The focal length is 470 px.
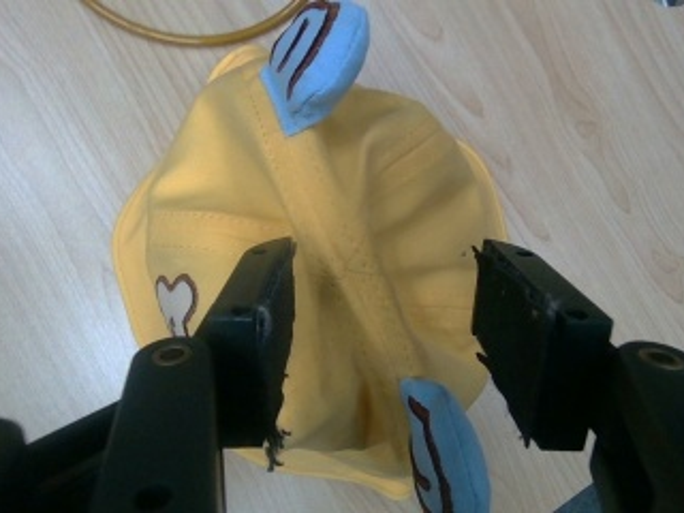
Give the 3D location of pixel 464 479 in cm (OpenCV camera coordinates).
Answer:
(2.5, 4.5, 9.4)

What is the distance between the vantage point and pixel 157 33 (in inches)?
9.37

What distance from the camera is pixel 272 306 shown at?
0.263ft

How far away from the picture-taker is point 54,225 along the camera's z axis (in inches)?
9.03

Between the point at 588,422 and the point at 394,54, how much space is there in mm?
236

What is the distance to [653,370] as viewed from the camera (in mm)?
64

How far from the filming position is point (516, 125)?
27.6 cm

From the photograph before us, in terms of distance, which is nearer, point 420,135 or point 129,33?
point 420,135

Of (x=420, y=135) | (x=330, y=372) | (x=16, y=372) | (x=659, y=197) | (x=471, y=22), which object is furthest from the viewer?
(x=659, y=197)

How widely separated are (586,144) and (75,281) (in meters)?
0.30

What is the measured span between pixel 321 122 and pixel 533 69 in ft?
0.67

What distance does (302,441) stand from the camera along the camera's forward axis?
136mm

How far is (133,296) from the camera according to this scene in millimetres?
226

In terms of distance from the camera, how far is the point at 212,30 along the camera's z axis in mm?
245

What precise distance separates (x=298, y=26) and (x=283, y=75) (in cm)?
1.7

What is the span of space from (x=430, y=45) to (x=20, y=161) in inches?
8.94

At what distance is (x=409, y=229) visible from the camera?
6.24 inches

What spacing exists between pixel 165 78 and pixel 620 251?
283 mm

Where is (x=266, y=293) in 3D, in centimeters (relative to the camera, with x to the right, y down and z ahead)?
(-1.3, 0.6, 7.9)

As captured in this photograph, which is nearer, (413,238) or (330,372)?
(330,372)

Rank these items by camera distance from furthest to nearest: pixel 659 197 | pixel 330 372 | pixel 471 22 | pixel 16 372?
pixel 659 197 → pixel 471 22 → pixel 16 372 → pixel 330 372

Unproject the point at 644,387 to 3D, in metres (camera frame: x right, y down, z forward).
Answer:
(0.040, 0.017, 0.061)

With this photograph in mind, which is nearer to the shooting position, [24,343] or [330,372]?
[330,372]
